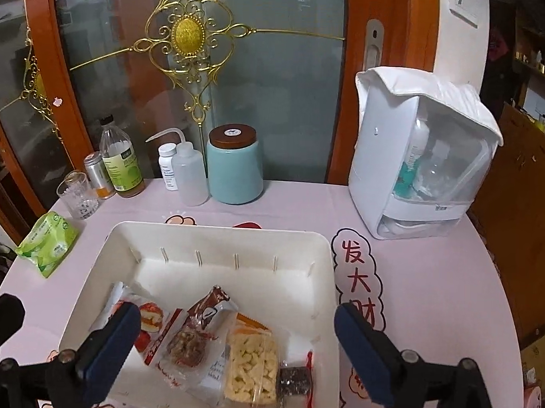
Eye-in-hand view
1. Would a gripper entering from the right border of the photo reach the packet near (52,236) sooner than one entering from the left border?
No.
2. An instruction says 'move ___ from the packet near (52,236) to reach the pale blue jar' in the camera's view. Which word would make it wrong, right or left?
Left.
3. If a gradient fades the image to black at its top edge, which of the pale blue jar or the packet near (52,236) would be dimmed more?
The pale blue jar.
